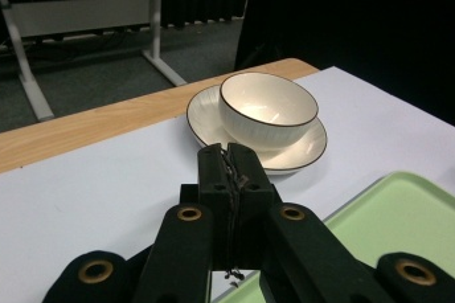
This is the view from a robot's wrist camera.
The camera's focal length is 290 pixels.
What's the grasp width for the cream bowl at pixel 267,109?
Best guess: 11.2 cm.
